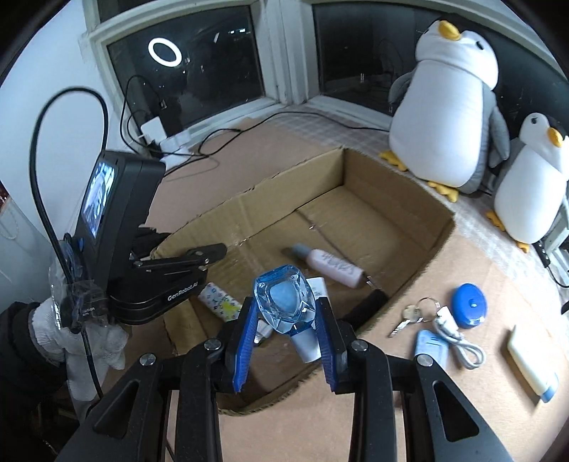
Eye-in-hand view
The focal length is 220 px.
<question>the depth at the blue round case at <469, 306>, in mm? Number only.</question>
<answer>162</answer>
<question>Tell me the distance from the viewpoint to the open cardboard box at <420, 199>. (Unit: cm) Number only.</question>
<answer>19.7</answer>
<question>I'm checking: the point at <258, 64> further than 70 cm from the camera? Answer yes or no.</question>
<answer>no</answer>
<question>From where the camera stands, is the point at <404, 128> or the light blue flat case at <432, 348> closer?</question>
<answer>light blue flat case at <432, 348></answer>
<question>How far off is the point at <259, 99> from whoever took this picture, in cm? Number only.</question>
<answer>51.8</answer>
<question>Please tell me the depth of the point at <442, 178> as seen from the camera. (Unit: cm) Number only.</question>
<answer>25.7</answer>
